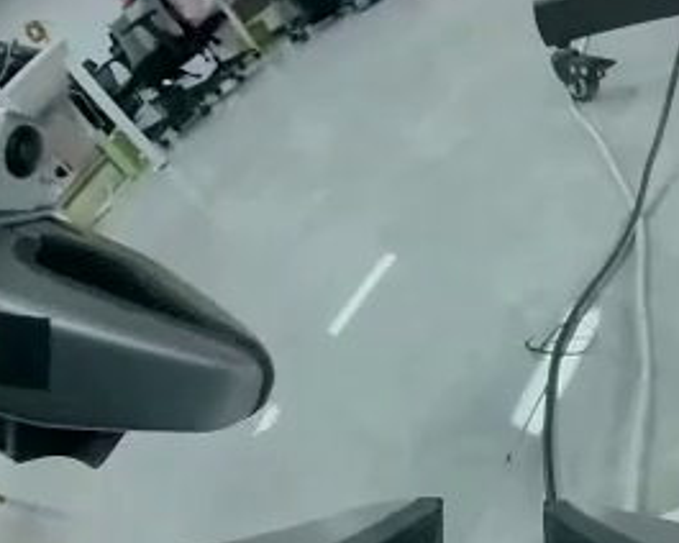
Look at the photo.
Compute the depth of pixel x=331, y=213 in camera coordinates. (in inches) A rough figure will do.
approximately 20 in
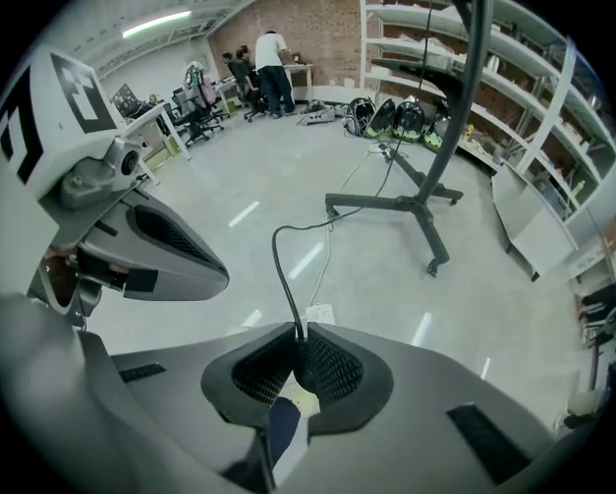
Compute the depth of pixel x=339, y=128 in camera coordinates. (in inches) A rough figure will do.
approximately 52 in
